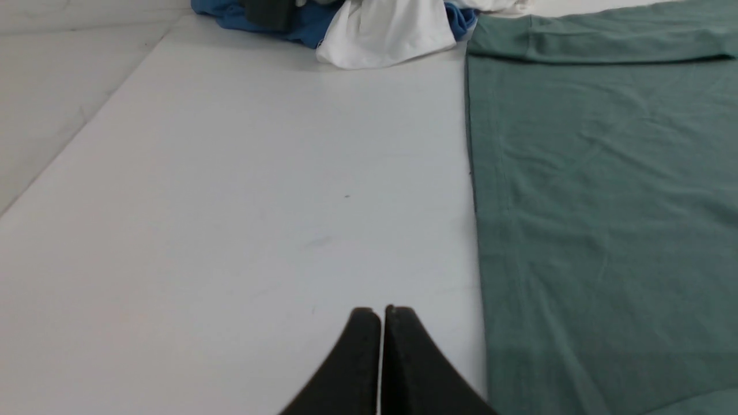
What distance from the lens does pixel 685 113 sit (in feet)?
1.357

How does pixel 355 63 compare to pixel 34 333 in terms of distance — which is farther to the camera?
pixel 355 63

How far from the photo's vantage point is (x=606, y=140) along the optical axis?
0.396m

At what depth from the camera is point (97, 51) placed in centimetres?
66.4

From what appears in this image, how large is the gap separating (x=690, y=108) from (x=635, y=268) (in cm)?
19.8

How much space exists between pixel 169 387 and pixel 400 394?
0.717ft

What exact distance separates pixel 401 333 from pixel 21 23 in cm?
89.8

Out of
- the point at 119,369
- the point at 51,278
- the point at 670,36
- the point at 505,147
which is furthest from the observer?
the point at 670,36

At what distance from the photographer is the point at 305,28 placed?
1.952ft

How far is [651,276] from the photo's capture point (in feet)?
0.958

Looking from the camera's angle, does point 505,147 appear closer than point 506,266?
No

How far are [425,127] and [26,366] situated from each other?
1.052ft

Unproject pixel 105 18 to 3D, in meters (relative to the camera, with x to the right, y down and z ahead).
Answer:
(-0.385, -0.283, 0.756)

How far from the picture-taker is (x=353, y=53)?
0.548 meters

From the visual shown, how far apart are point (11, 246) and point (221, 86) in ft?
0.831

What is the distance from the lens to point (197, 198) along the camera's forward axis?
1.283 feet

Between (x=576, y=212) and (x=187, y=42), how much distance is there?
1.716 ft

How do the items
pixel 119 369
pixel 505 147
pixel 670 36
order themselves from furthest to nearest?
pixel 670 36 → pixel 505 147 → pixel 119 369

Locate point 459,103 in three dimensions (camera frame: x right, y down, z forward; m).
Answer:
(0.078, -0.099, 0.463)

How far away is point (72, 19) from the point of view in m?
0.758

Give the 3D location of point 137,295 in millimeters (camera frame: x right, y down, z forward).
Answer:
(-142, 50, 318)

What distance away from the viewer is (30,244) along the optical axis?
36.5 centimetres

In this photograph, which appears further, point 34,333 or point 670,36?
point 670,36
